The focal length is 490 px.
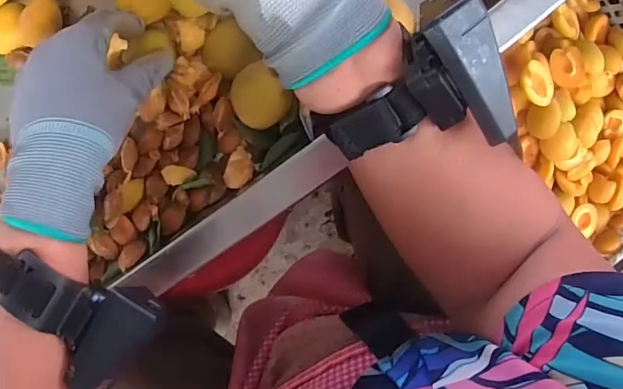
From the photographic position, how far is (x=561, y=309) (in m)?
0.222

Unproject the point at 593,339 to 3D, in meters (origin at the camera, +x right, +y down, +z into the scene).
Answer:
(0.134, 0.066, 0.193)

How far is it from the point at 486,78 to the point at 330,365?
0.791 feet

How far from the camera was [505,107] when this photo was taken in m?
0.212

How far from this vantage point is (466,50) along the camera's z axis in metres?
0.198

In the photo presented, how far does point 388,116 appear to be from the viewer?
0.227m

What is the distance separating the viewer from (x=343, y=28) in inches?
8.54

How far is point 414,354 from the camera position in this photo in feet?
0.906

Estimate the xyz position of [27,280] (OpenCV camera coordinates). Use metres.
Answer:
(-0.146, 0.047, 0.222)

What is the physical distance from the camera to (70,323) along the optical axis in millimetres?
239

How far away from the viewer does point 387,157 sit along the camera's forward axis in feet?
0.787

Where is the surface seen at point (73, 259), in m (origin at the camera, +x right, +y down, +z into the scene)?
(-0.131, 0.038, 0.249)

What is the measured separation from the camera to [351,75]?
8.86 inches
